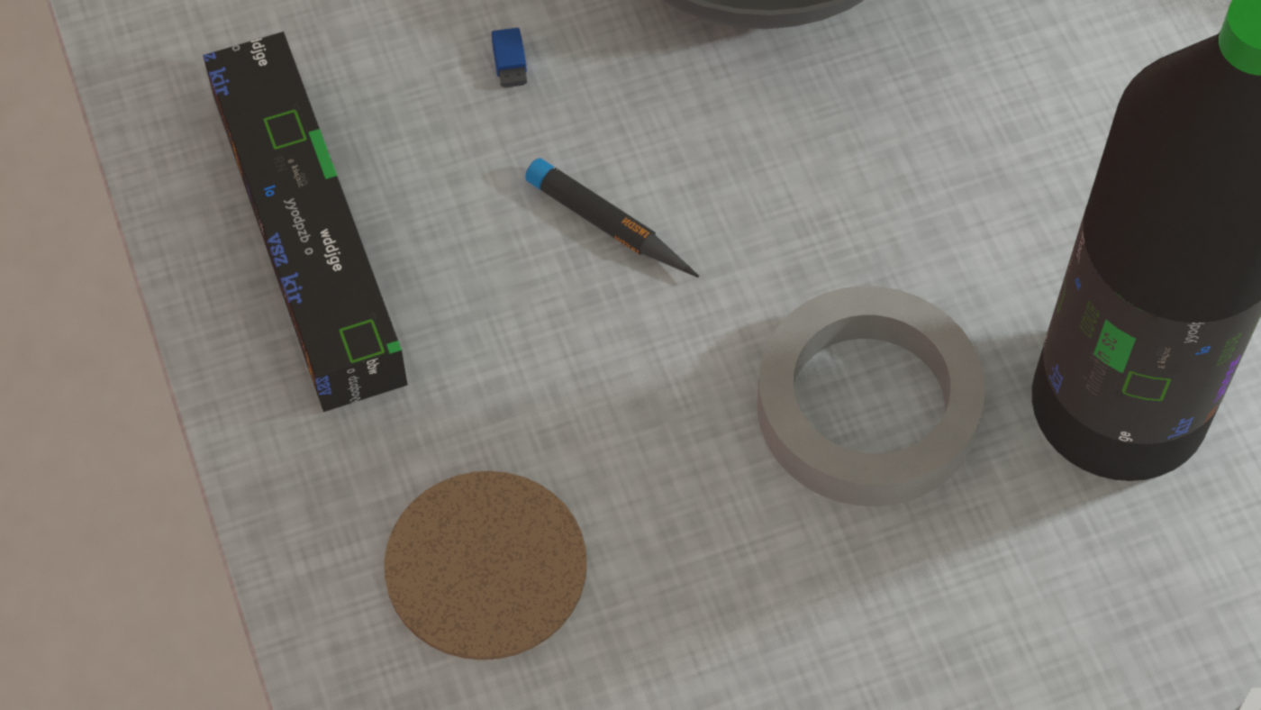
What distance separates the spot at (x=31, y=261) from the camera?
Around 2.26 metres
What is the depth value of the plug located at (x=509, y=57)?
Around 1.28 metres
What is the distance between the camera and the coaster located at (x=485, y=565)?
Around 1.15 metres
Depth of the spot at (x=1095, y=295) from the viewer?
Around 1.06 metres
